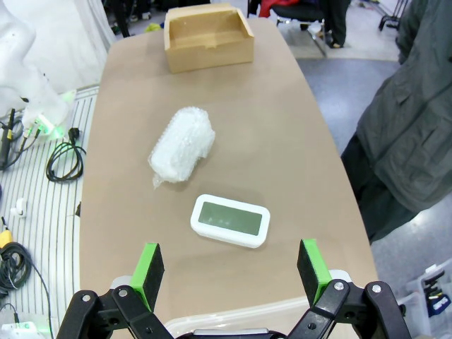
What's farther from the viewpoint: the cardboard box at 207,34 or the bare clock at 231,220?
cardboard box
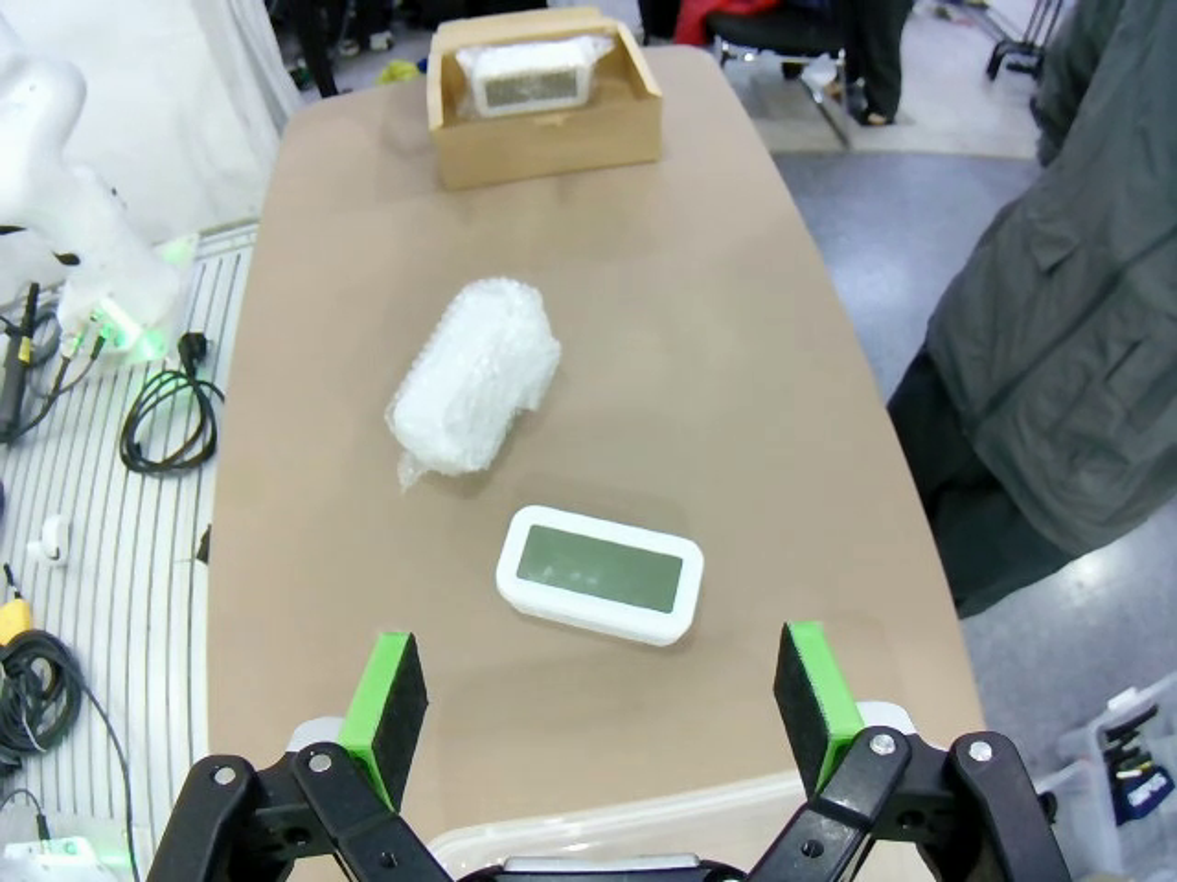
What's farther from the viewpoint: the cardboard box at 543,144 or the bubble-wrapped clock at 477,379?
cardboard box
